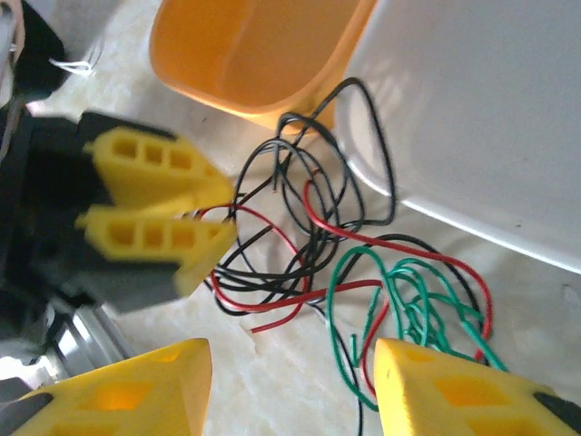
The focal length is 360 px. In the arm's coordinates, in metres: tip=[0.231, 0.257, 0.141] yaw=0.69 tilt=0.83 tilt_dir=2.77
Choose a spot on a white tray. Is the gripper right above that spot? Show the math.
White tray: at (473, 81)
Going straight down, the gripper lands at: (398, 332)
Offset right in the picture ≈ 0.055 m
Offset up in the picture ≈ 0.141 m
Picture right, in the arm's axes = (cos(yaw), sin(yaw)) = (cos(0.69), sin(0.69)) = (0.771, 0.637)
Picture up, in the arm's axes = (-sin(yaw), cos(yaw)) = (-0.637, 0.771)
Move = offset right · picture right + offset up · picture up = 0.055 · (0.771, 0.637) + 0.141 · (-0.637, 0.771) = (-0.047, 0.144) m
New position = tip + move = (0.231, 0.257) + (-0.047, 0.144) = (0.184, 0.401) m
Length of the move = √((-0.047)² + 0.144²) = 0.151 m
Lined up (within 0.02 m)? 0.151 ≥ 0.02, so no
